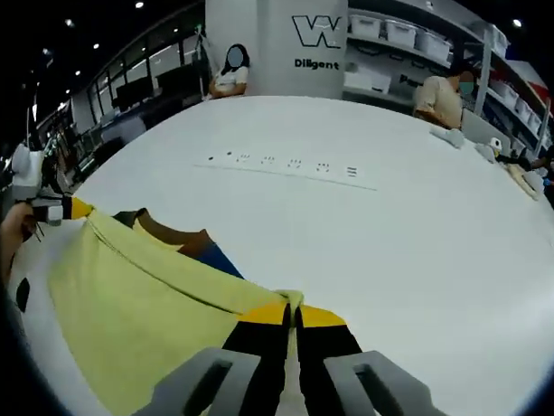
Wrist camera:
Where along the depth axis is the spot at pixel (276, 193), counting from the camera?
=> In camera coordinates, the spot at pixel (276, 193) has a depth of 9 inches.
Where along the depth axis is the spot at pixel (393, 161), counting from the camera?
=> In camera coordinates, the spot at pixel (393, 161) has a depth of 11 inches.
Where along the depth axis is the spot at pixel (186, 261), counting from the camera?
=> In camera coordinates, the spot at pixel (186, 261) has a depth of 6 inches.
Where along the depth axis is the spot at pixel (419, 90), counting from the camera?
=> In camera coordinates, the spot at pixel (419, 90) has a depth of 40 inches.
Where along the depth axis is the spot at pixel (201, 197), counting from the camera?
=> In camera coordinates, the spot at pixel (201, 197) has a depth of 9 inches.
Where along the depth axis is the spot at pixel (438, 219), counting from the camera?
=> In camera coordinates, the spot at pixel (438, 219) has a depth of 7 inches.
